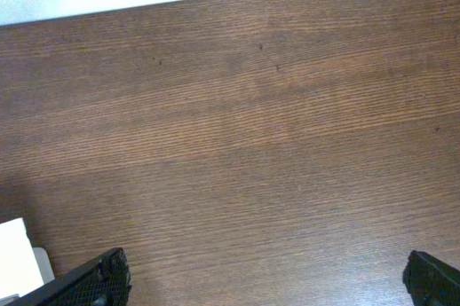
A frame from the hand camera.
Is the tray near column 6, row 253 at a distance of less than 0.37 meters from the tips of the gripper fingers? Answer yes or no. yes
